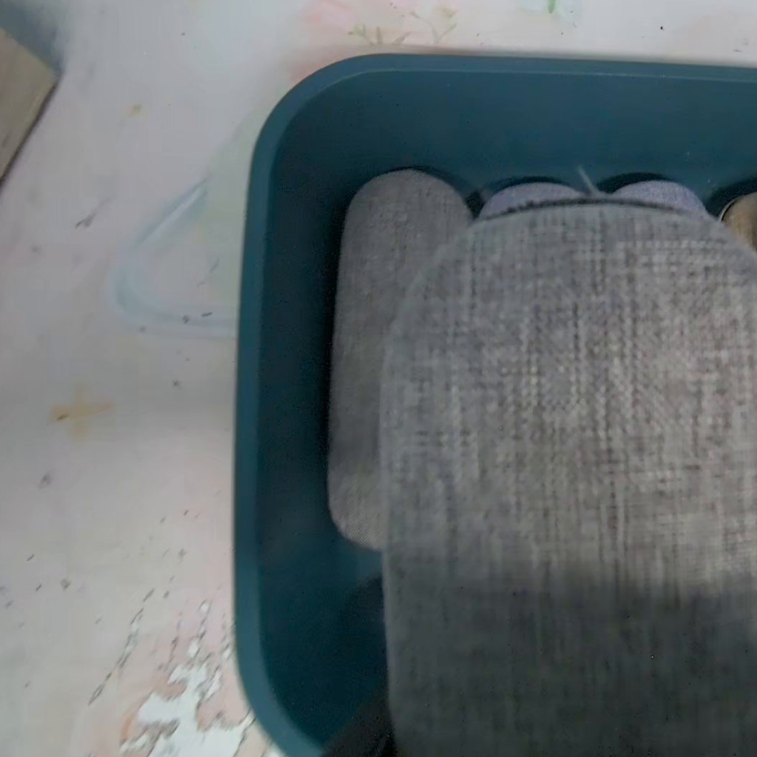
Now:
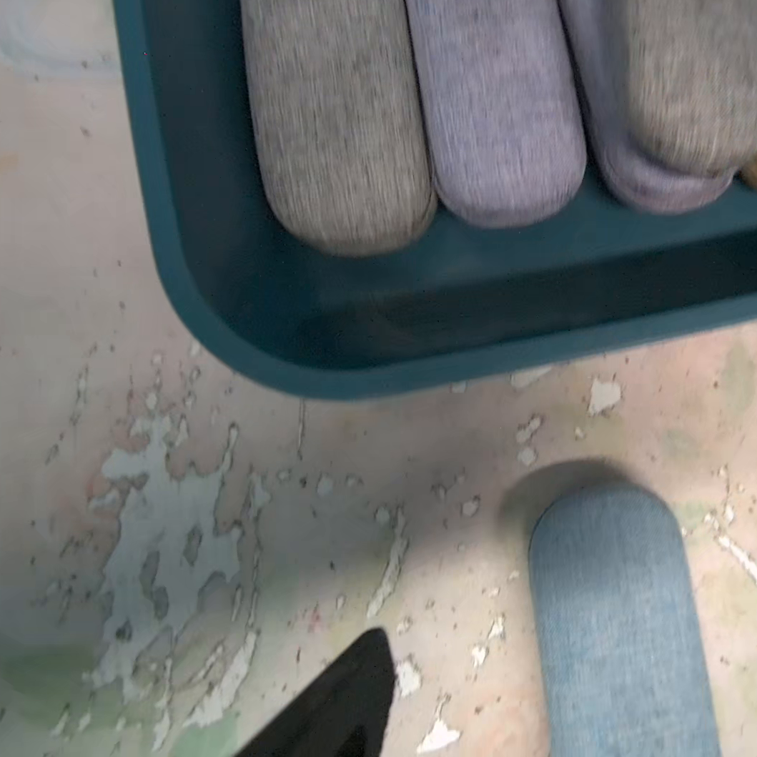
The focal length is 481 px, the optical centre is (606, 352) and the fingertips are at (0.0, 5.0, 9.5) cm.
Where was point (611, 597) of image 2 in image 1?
out of view
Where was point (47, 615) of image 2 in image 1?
out of view
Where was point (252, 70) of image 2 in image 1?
[335, 390]
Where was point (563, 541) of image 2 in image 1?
out of view
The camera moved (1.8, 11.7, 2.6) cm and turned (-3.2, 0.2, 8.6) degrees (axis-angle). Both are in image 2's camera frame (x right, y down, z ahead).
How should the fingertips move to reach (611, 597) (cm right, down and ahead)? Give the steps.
In image 1: out of view, so can't triangulate
Depth by eye: about 17.2 cm
Right of the camera: about 0.2 cm
Down from the camera: about 8.2 cm
Offset = (right, down, depth) - fingertips = (0.2, 8.2, 17.2) - (0.0, 5.0, 9.5) = (0.2, 3.2, 7.7) cm
Between the fingers? no
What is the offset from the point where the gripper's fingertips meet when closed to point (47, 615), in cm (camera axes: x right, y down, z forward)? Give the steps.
In image 1: out of view, so can't triangulate
Depth by eye: about 17.4 cm
Right of the camera: about -20.4 cm
Down from the camera: about 8.9 cm
Offset = (right, down, depth) - fingertips = (-20.4, 8.9, 17.4) - (0.0, 5.0, 9.5) = (-20.4, 3.9, 7.9) cm
Between the fingers? no
